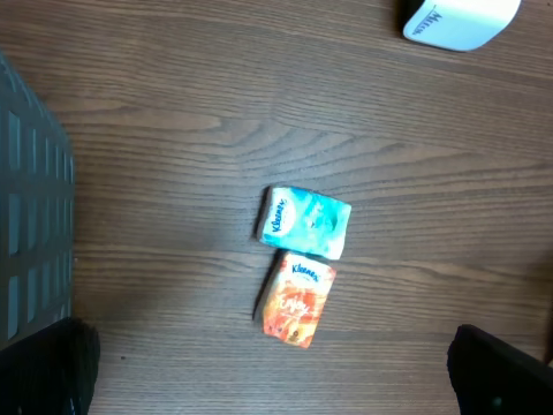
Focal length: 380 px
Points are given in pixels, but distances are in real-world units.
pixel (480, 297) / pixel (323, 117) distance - 25.7 centimetres
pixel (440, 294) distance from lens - 39.1 centimetres
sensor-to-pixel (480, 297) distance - 40.2 centimetres
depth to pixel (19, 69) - 30.6 centimetres
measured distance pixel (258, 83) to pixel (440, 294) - 28.2 centimetres
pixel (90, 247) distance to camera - 31.7 centimetres
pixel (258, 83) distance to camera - 34.9 centimetres
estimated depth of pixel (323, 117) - 36.2 centimetres
